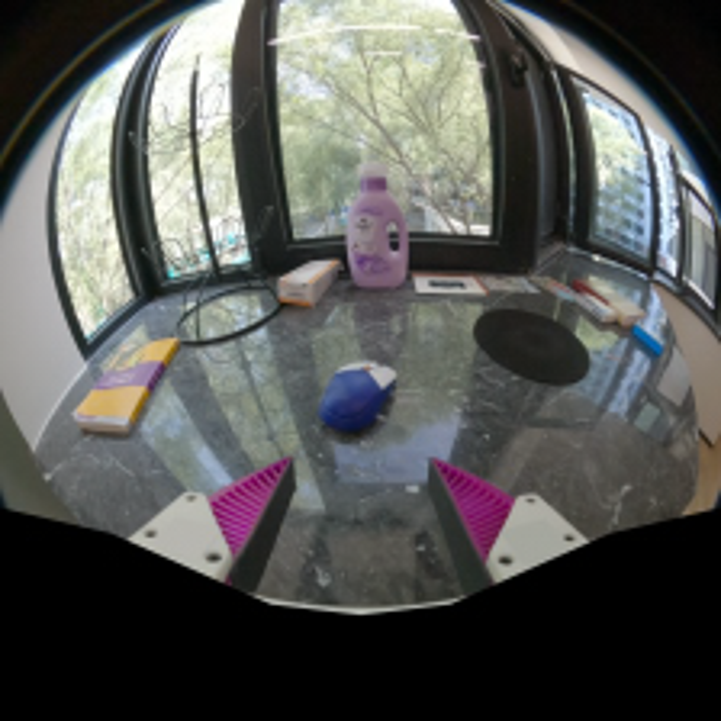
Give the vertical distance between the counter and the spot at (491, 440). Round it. 0 centimeters
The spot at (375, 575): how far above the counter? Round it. 0 centimeters
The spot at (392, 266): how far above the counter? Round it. 5 centimeters
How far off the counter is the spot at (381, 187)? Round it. 22 centimeters
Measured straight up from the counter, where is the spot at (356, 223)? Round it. 15 centimeters
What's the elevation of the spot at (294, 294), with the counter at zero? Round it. 3 centimeters
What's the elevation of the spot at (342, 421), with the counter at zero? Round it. 2 centimeters
